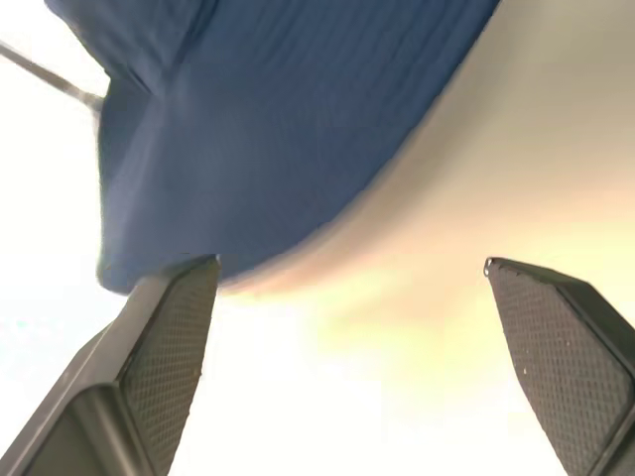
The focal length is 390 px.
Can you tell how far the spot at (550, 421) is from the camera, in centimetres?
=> 7.6cm
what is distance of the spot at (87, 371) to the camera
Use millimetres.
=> 58mm
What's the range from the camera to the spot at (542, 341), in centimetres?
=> 7.8cm
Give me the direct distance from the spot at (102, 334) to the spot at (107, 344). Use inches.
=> 0.2in
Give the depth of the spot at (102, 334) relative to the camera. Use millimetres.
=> 66mm
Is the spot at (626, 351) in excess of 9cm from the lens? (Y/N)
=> N
